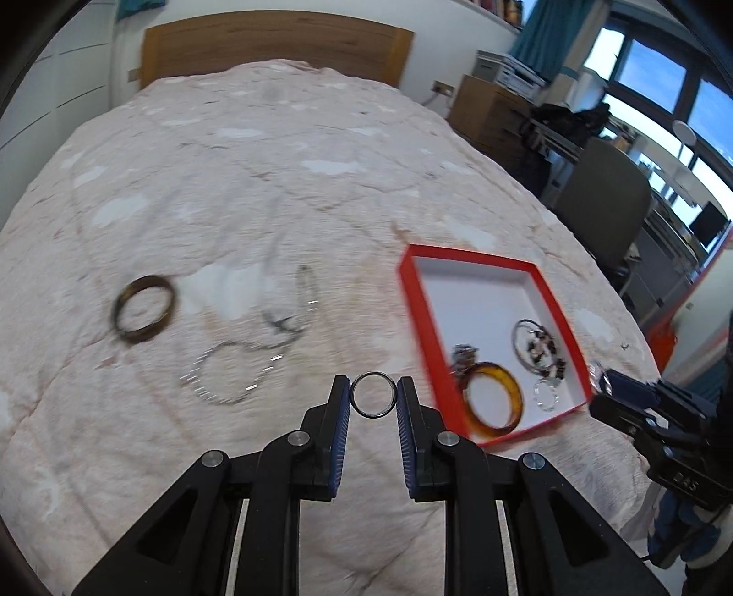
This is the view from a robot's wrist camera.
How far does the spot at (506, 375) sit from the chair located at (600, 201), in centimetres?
That's roughly 108.1cm.
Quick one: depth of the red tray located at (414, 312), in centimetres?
Looks like 26.2cm.
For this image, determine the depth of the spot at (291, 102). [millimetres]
It's roughly 736mm from the lens.
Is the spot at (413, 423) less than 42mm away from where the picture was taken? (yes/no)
no
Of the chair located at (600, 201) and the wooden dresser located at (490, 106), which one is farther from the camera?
The wooden dresser is further.
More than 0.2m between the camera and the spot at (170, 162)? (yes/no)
yes
